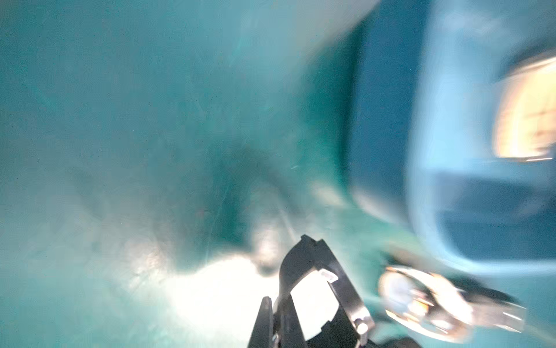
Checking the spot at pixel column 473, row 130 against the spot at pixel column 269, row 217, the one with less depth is the spot at pixel column 269, row 217.
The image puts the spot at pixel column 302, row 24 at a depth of four inches.
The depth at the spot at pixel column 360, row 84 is four inches.
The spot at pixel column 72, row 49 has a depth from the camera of four inches.
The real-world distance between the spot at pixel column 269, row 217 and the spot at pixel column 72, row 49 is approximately five inches.
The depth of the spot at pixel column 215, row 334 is five inches.
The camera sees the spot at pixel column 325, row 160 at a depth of five inches.
